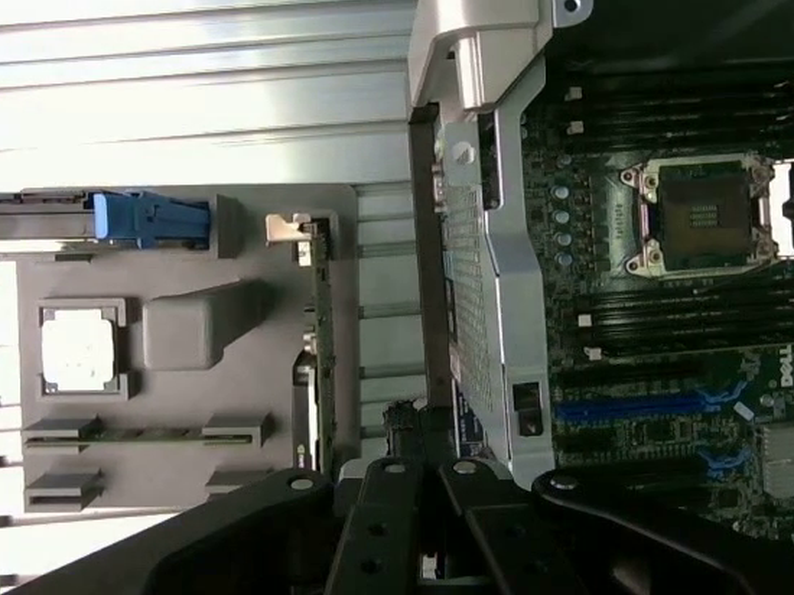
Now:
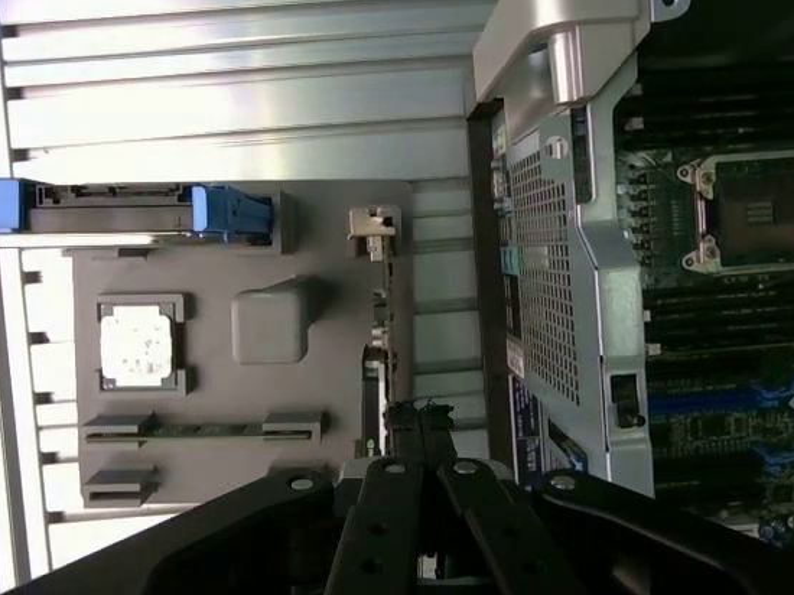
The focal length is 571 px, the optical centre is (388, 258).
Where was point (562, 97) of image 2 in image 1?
[467, 103]
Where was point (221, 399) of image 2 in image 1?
[165, 403]
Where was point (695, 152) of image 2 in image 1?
[638, 156]
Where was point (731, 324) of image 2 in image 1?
[675, 328]
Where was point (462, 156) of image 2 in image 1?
[407, 160]
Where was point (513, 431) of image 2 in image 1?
[456, 435]
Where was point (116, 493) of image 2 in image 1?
[56, 497]
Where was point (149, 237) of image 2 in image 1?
[58, 244]
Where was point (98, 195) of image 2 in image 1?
[4, 202]
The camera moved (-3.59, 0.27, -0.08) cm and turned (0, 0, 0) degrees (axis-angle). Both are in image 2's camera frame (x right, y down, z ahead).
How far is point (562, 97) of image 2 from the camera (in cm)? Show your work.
In image 1: (467, 103)
Lens distortion: small
Without the rotation = (467, 103) rotated by (0, 0, 0) degrees = (467, 103)
Disparity in x = 467 − 562 = -95 px
Pixels from centre = 467 − 388 = 79 px
Depth = (focal length × move right − pixels from centre × move ahead) / disparity = (571 × (-3.59) − 79 × (-0.08)) / (-95) = (-2049.89 − (-6.32)) / (-95) = -2043.57 / (-95) = 21.5 cm
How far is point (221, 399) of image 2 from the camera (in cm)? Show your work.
In image 1: (165, 403)
Lens distortion: small
Without the rotation = (165, 403) rotated by (0, 0, 0) degrees = (165, 403)
Disparity in x = 165 − 221 = -56 px
Pixels from centre = 165 − 388 = -223 px
Depth = (focal length × move right − pixels from centre × move ahead) / disparity = (571 × (-3.59) − (-223) × (-0.08)) / (-56) = (-2049.89 − 17.84) / (-56) = -2067.73 / (-56) = 36.9 cm
